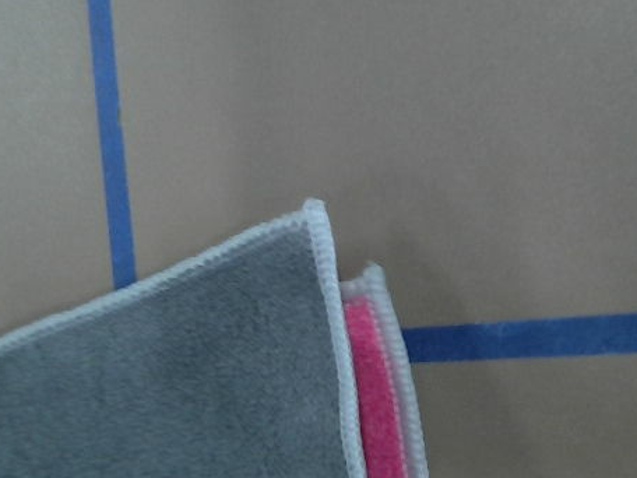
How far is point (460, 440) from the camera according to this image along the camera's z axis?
17.8cm

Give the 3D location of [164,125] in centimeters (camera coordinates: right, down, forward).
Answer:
(-5.3, -3.9, 22.1)

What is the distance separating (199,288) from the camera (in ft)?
0.658

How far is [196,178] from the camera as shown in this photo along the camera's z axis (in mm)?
215

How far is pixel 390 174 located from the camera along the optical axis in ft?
0.620

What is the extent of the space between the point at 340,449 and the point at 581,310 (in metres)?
0.075

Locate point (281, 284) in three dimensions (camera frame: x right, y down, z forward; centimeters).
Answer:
(-1.1, 1.3, 19.0)

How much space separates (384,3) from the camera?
19.2 centimetres

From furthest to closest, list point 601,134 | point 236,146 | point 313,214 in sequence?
point 236,146, point 313,214, point 601,134

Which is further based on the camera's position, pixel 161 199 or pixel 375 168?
pixel 161 199

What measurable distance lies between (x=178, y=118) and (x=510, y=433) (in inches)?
5.66

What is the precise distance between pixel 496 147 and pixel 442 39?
35 millimetres

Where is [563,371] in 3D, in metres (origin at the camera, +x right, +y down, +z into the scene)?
(0.064, 0.035, 0.169)

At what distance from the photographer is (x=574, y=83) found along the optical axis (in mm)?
171

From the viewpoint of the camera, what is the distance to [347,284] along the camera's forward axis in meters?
0.189

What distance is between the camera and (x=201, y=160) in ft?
0.704

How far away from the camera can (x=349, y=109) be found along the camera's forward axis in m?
0.195

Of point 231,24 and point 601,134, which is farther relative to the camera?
point 231,24

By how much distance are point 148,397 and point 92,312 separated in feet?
0.118

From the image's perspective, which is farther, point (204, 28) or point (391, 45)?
point (204, 28)

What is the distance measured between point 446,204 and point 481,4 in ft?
0.185

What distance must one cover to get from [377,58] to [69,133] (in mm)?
119

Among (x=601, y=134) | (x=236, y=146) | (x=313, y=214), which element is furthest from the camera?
(x=236, y=146)
